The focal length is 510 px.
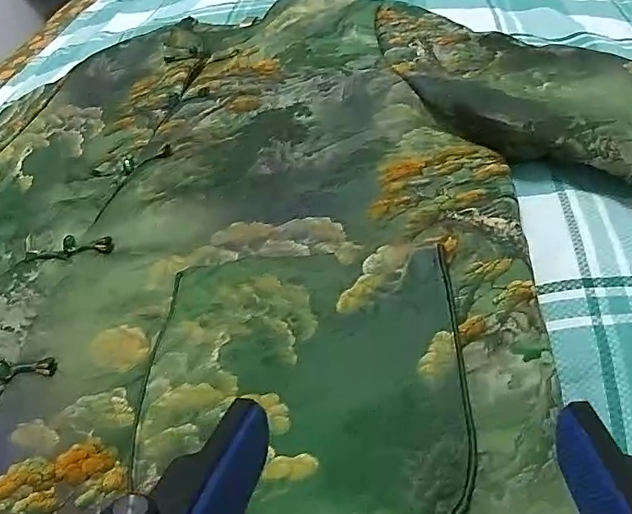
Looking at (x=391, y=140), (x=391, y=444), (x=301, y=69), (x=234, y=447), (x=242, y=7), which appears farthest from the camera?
(x=242, y=7)

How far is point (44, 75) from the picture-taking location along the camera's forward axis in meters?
0.678

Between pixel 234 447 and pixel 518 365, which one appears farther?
pixel 518 365

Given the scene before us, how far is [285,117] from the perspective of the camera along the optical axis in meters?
0.373

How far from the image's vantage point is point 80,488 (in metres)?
0.185

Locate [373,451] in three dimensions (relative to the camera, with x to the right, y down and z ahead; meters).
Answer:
(0.019, 0.071, 0.177)

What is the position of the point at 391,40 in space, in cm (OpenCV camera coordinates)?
(6.1, -19.4, 42.5)

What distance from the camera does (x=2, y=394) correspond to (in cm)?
23.7

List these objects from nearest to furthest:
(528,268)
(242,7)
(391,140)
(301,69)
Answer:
(528,268) → (391,140) → (301,69) → (242,7)

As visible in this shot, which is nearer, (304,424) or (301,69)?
(304,424)

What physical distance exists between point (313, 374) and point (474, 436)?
2.80 inches

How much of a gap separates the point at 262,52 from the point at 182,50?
0.117 m

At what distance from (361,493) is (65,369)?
16.5cm

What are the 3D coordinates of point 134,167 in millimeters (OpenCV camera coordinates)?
(-148, -71, 388)

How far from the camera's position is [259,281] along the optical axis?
25.3 centimetres

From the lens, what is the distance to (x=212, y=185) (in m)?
0.329

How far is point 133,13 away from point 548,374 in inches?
33.95

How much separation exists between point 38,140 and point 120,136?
0.403ft

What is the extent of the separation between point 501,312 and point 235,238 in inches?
5.88

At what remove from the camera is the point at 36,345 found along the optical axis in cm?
25.9

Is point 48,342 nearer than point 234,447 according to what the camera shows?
No

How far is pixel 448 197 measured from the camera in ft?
0.911

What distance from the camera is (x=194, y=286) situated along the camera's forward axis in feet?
0.856
